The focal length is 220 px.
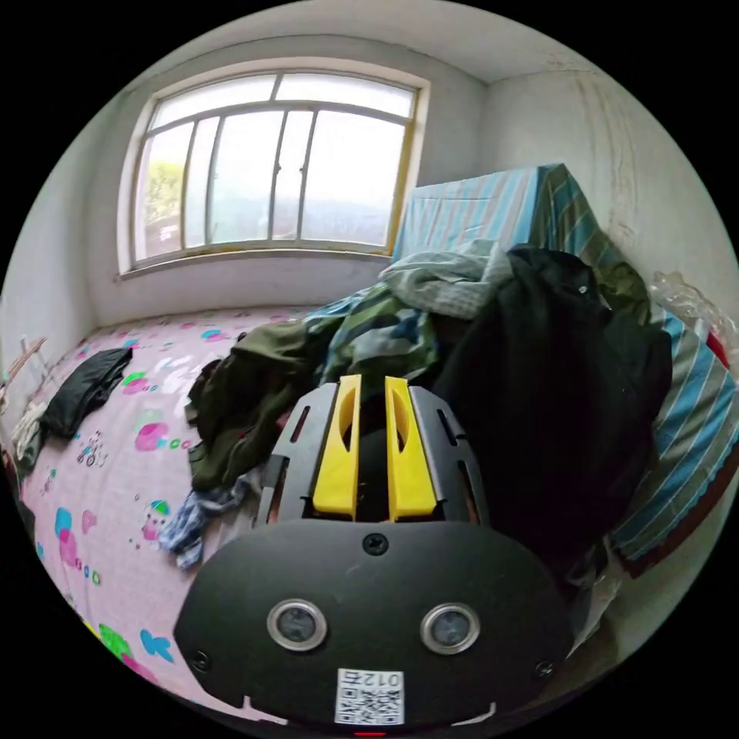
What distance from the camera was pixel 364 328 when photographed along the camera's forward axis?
34.3cm

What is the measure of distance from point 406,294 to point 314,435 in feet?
0.979

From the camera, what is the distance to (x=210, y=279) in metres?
1.358

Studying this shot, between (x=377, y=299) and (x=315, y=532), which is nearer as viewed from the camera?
(x=315, y=532)

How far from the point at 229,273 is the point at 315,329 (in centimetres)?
159.5

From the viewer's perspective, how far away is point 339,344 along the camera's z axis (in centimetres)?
35.8

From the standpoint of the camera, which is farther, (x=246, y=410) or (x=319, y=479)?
(x=246, y=410)

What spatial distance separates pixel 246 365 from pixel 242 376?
0.025 metres

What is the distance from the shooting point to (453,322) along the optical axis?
0.299m

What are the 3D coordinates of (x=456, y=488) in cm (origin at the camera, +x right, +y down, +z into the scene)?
(2.8, 3.7, 6.2)

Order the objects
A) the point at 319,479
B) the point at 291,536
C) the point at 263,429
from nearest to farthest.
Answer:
1. the point at 291,536
2. the point at 319,479
3. the point at 263,429

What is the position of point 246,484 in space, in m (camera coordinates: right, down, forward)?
(-0.216, 0.188, 0.308)

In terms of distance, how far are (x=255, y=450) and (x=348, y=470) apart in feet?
1.078

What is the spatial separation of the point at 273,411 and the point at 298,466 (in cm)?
29.9

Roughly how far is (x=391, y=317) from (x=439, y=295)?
8.4 cm

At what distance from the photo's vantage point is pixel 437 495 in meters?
0.061

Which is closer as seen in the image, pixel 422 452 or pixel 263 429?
pixel 422 452

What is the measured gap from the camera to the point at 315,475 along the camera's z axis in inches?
2.61

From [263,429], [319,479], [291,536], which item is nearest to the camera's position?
[291,536]

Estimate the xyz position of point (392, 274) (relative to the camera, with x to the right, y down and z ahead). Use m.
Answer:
(0.036, -0.172, 0.343)

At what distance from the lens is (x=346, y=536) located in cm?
4.4

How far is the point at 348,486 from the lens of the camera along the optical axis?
0.208 ft

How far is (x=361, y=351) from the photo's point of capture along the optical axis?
1.026ft
